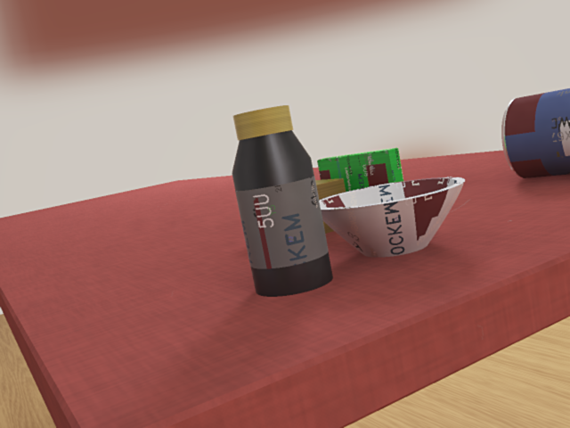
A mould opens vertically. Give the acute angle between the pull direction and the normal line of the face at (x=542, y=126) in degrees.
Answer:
Roughly 74°.
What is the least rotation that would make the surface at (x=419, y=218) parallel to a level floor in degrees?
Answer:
Roughly 53°.
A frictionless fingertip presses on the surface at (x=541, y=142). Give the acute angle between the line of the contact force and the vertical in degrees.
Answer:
Roughly 85°.
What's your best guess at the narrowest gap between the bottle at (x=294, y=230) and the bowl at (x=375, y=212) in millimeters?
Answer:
Roughly 8 mm.
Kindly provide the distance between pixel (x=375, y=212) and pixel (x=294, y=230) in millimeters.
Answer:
Roughly 49 mm.
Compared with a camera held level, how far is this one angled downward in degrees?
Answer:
Roughly 7°.
